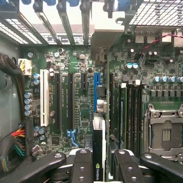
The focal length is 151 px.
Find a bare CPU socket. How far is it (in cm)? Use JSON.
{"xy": [166, 133], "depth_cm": 24.6}
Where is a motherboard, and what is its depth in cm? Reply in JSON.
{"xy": [77, 110], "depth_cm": 24.1}
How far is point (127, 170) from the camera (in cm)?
8.3
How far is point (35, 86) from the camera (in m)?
0.236
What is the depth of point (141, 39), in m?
0.224
